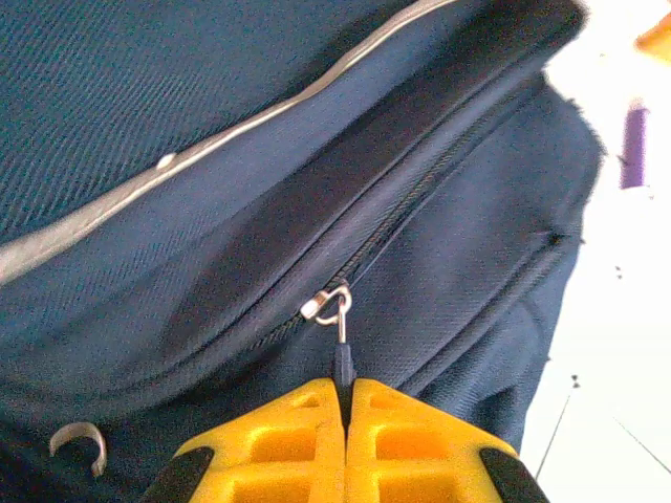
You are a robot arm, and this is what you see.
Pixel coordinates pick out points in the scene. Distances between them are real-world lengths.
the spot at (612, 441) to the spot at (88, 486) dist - 279 millimeters
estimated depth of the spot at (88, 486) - 119 millimeters
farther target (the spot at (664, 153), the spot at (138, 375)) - the spot at (664, 153)
